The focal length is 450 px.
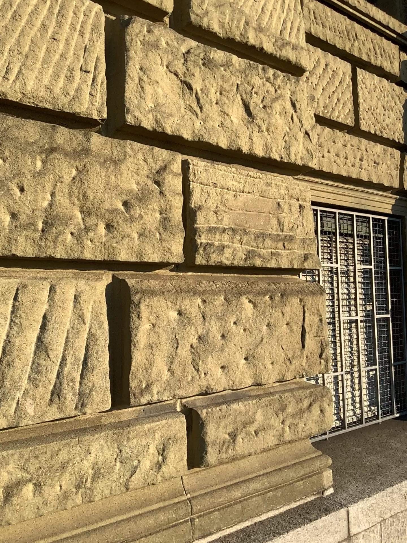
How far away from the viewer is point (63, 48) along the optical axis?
156 centimetres

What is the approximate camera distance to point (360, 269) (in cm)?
329

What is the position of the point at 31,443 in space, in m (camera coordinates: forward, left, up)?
(1.40, 0.53, -0.55)

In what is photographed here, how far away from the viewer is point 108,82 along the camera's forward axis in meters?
1.70

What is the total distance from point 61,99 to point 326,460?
197cm

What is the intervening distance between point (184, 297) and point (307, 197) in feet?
3.25

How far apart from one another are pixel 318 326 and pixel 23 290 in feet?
4.49

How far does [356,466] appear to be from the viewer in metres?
2.39

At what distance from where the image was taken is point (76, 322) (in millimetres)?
1493

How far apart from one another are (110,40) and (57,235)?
79cm

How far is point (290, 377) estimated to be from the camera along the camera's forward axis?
2.06 m

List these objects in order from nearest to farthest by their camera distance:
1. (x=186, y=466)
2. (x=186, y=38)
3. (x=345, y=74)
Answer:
1. (x=186, y=466)
2. (x=186, y=38)
3. (x=345, y=74)

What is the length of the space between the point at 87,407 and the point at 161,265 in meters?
0.58

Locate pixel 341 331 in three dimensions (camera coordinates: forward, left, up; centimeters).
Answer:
(322, -99, -47)

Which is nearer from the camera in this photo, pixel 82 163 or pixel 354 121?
pixel 82 163

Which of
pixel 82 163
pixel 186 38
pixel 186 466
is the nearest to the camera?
pixel 82 163

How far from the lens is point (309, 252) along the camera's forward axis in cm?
220

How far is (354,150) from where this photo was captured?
10.2 feet

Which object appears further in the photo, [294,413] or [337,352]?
[337,352]

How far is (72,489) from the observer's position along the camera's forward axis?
4.60 ft

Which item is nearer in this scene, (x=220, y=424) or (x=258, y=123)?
(x=220, y=424)

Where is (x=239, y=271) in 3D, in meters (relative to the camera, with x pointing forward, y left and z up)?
(1.96, -0.16, -0.03)

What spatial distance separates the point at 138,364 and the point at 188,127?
96cm
